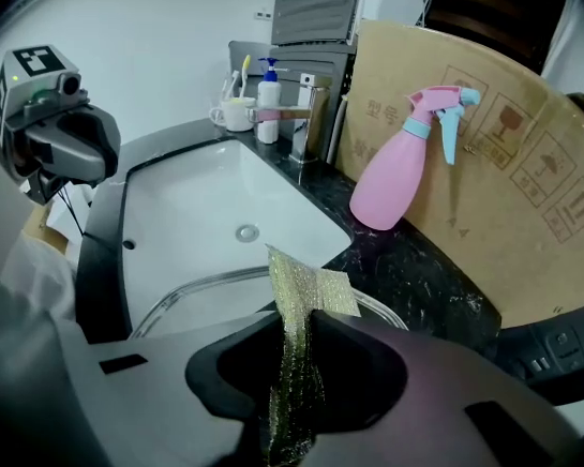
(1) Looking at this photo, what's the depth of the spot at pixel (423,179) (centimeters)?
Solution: Around 18.5 cm
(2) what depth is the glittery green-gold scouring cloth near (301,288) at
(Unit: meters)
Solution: Around 0.113 m
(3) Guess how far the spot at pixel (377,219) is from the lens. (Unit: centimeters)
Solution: Around 21.4 cm
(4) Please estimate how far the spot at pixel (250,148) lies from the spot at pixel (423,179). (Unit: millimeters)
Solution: Around 380 mm
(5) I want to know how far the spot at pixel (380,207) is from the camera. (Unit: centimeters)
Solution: Around 20.2 cm
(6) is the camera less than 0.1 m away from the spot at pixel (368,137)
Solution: Nope
